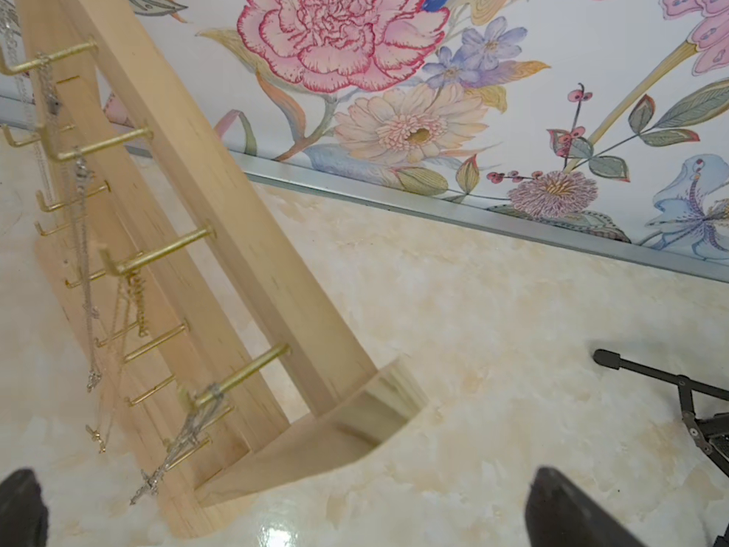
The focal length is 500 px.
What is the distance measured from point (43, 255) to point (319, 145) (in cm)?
26.7

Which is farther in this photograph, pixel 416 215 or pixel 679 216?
pixel 679 216

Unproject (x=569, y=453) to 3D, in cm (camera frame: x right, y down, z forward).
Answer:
(17.0, 14.1, 47.9)

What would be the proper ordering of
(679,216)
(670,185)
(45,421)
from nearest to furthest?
1. (45,421)
2. (670,185)
3. (679,216)

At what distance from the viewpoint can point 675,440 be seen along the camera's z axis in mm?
530

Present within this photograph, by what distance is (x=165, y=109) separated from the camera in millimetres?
141

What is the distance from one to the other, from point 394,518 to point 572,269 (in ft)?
1.033

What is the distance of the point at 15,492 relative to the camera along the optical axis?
3.27 inches

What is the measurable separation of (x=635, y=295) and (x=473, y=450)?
0.270m

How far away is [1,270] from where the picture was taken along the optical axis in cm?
35.0

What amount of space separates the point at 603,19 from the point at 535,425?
314 mm

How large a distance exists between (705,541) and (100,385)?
51.5cm

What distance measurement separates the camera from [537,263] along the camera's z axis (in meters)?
0.557

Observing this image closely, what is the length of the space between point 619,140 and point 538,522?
0.460 m

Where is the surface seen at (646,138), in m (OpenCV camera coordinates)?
(0.251, -0.118, 0.487)

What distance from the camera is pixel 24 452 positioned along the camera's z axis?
0.316m

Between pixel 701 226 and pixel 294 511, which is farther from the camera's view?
pixel 701 226

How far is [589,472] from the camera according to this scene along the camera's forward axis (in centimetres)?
48.0

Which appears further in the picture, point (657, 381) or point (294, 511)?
point (657, 381)

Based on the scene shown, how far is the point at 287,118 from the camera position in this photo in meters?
0.456

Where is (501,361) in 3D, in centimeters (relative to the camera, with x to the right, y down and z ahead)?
(12.0, 7.2, 49.1)

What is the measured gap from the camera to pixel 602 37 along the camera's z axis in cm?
39.1

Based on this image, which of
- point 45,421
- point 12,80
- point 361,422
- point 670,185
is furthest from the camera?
point 670,185
